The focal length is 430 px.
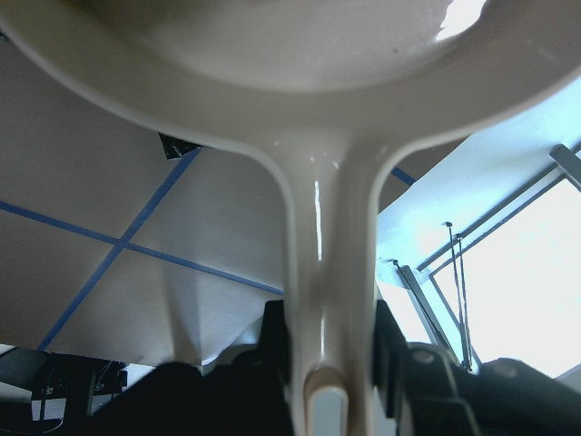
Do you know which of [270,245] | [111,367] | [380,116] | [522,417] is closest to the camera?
[522,417]

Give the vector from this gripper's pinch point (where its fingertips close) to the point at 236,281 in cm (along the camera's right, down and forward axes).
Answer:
(-9.1, 4.4, 39.1)

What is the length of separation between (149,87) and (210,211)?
290 millimetres

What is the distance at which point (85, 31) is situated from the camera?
6.56 inches

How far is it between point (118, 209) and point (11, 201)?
9.2cm

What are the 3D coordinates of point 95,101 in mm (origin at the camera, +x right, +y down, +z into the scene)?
(-68, -39, 142)

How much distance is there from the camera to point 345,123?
0.589 feet

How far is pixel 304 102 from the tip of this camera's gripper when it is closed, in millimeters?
101

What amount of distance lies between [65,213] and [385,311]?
0.375 metres

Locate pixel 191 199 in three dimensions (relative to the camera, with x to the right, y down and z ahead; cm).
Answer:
(-11.0, -1.8, 43.8)

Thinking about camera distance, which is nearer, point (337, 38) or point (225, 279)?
point (337, 38)

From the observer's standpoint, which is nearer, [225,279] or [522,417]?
[522,417]

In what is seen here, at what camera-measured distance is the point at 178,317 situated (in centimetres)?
57.9

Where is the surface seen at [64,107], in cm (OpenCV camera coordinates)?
(-18.8, -8.8, 34.1)

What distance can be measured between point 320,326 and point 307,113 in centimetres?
9.3

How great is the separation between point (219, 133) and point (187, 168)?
259 millimetres

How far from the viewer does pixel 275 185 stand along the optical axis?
45.7 cm

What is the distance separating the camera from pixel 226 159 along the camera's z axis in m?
0.412

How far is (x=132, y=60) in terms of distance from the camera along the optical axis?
0.588 ft

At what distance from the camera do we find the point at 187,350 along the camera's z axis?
2.111 feet

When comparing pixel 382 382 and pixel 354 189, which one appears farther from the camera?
pixel 354 189

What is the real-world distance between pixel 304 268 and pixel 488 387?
0.233 ft

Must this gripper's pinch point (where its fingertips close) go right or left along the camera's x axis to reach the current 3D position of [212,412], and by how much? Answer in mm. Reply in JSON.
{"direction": "left", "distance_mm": 30}

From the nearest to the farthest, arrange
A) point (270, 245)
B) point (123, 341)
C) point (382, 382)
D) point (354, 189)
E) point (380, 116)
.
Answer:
point (382, 382), point (354, 189), point (380, 116), point (270, 245), point (123, 341)

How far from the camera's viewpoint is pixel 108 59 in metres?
0.167

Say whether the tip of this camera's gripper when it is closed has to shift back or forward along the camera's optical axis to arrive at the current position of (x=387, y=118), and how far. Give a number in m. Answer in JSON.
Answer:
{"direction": "forward", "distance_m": 0.021}

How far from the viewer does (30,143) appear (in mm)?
356
